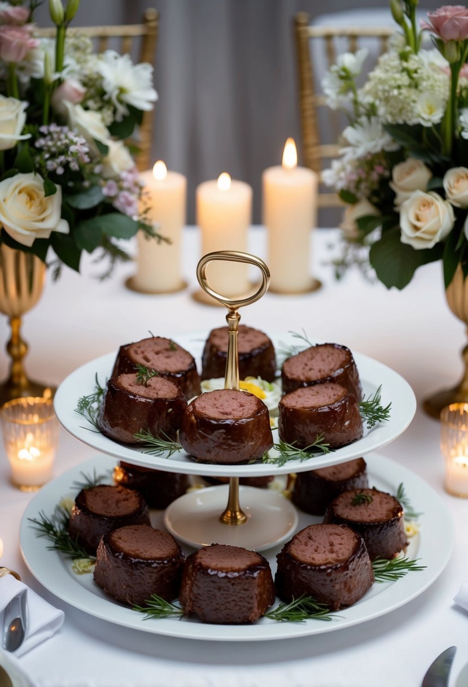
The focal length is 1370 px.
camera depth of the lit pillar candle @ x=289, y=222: 1.55 meters
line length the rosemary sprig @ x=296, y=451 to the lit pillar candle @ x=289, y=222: 0.63 meters
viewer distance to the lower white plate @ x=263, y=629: 0.94 meters
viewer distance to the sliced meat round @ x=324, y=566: 0.95 meters
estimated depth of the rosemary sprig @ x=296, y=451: 0.96 meters
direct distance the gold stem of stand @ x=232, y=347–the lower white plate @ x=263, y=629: 0.20 meters
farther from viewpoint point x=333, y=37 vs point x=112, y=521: Point x=333, y=37
